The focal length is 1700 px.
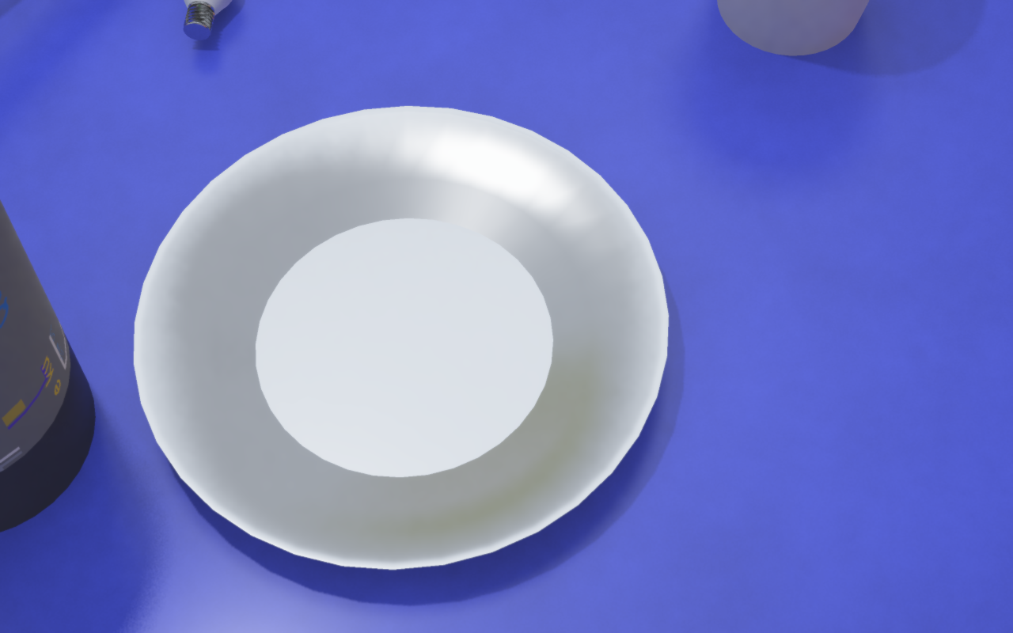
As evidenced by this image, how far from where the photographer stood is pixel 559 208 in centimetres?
66.9

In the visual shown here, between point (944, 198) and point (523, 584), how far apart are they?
23.6cm

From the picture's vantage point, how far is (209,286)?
655 millimetres

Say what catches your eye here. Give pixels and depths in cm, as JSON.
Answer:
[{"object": "plate", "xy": [400, 337], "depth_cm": 65.2}]

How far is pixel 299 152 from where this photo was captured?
67.9 centimetres

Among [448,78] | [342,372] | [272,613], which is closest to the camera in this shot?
[272,613]

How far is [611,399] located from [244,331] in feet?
0.47

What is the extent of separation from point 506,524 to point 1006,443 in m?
0.19

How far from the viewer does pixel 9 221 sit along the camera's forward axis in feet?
1.80

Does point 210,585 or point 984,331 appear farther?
point 984,331

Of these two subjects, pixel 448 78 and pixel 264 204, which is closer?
pixel 264 204

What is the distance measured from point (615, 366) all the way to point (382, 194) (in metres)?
0.12

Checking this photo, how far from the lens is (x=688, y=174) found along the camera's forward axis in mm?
693

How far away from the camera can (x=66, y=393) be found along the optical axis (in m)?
0.60

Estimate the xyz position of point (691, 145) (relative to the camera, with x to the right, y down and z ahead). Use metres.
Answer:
(0.076, -0.070, 0.700)

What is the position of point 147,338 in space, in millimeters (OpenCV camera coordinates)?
(-134, 8, 635)

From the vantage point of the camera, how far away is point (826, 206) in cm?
68.4

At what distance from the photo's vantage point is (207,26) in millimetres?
718
